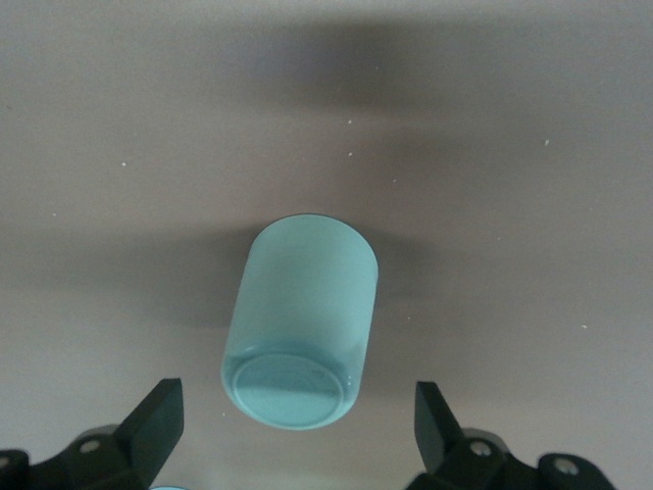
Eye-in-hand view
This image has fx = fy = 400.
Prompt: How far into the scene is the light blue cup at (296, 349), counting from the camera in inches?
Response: 5.7

